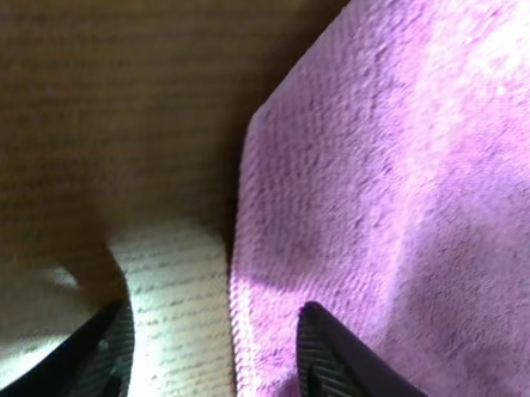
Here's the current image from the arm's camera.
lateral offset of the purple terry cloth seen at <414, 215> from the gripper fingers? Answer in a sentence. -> Laterally, the purple terry cloth seen at <414, 215> lies away from the gripper tips by 6.3 centimetres right.
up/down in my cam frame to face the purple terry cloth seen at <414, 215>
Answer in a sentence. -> Seen from the hand camera, aiming at the purple terry cloth seen at <414, 215> calls for a shift up.
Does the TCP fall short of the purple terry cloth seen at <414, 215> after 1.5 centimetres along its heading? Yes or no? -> Yes
